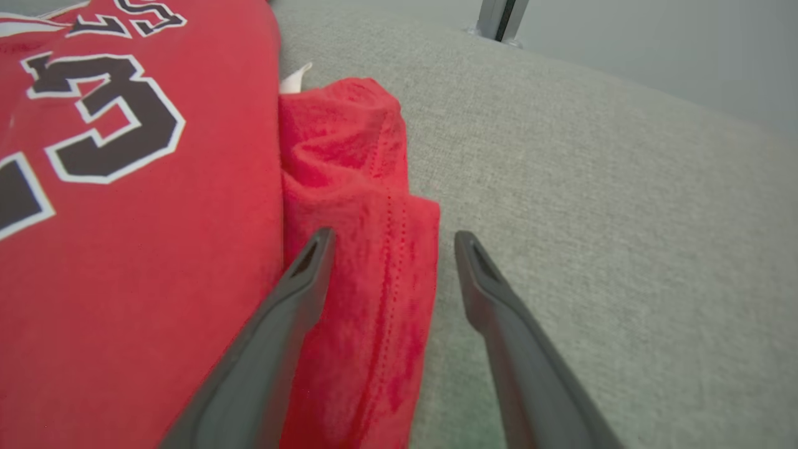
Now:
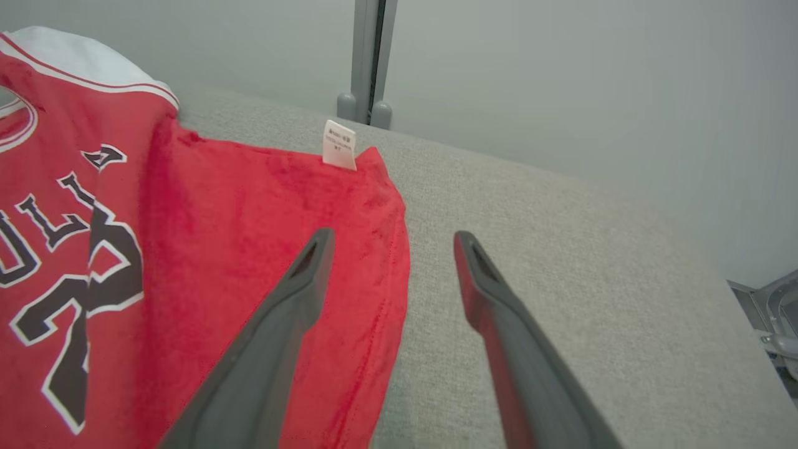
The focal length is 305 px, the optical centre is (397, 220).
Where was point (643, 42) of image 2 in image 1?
out of view
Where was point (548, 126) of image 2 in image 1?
[728, 84]
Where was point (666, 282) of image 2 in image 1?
out of view
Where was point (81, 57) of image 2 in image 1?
out of view
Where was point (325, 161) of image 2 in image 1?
moved
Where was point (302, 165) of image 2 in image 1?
moved
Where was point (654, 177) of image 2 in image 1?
out of view
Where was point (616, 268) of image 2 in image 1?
out of view
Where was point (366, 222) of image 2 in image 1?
moved
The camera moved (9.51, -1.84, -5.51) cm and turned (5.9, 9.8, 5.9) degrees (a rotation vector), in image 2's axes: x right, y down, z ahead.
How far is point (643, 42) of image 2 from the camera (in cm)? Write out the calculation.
In image 1: out of view, so can't triangulate
Depth by eye: about 42.0 cm
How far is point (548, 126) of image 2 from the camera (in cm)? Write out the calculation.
In image 1: (728, 84)
Lens distortion: too large to triangulate
Depth by eye: about 54.2 cm
